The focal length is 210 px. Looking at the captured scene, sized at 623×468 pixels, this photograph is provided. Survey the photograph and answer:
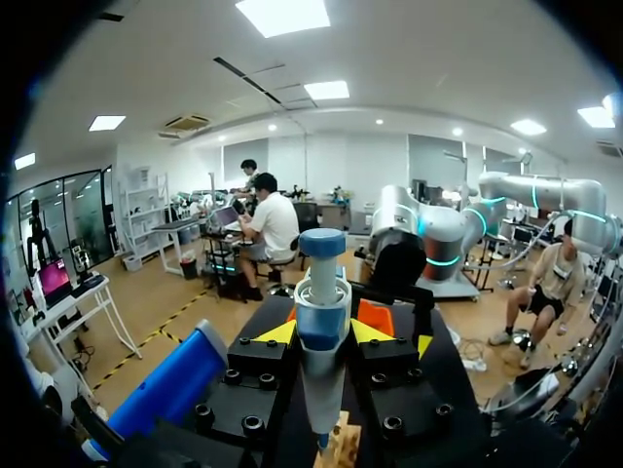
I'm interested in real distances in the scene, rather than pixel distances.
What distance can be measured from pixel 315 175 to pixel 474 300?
447.6 centimetres

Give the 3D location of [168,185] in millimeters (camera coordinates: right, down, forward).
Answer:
(-3717, -1415, 3910)

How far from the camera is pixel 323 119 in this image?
3.70 m

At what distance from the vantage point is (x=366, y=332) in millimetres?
96

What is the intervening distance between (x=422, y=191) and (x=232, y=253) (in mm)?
4401

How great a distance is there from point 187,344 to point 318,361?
225 millimetres

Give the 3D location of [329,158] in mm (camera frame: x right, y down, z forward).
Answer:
(217, -2155, 4931)

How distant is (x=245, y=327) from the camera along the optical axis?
625 millimetres

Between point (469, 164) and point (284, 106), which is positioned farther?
point (469, 164)

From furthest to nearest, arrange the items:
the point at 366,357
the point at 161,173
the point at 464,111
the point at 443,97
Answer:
the point at 161,173, the point at 464,111, the point at 443,97, the point at 366,357

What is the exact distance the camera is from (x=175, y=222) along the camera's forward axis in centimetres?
271.3

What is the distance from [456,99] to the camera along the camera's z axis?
81.63 inches

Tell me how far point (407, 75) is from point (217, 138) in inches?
179.55

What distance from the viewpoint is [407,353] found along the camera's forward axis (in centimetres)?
7.3

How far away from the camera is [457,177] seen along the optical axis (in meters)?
4.50

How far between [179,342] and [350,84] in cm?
361.7

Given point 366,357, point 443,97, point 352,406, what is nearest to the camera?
point 366,357

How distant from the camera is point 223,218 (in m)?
2.15

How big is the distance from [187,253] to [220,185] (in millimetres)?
3820

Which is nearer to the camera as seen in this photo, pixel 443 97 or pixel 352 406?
pixel 352 406

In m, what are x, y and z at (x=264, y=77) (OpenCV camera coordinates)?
(-0.712, -2.085, 1.903)

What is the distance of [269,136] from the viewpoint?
502.2cm

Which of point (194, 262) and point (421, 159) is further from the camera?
point (421, 159)
